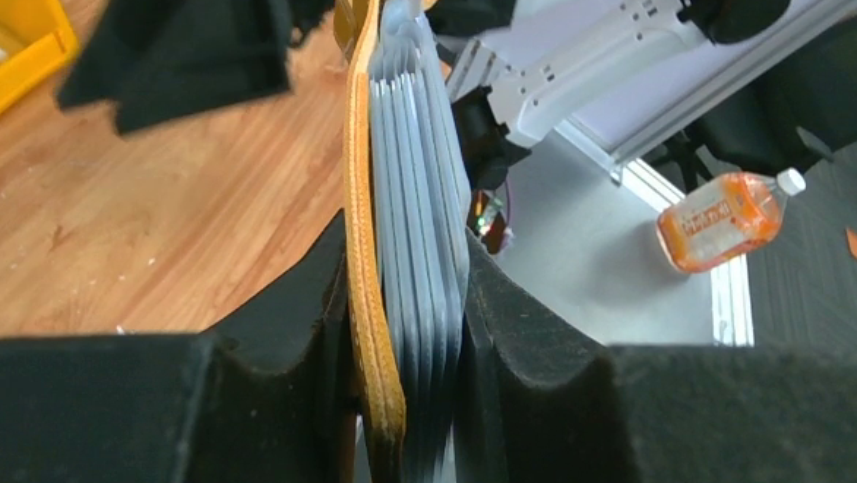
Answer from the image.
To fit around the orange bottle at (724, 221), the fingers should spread 10.1 cm.
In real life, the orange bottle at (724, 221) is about 20.3 cm long.
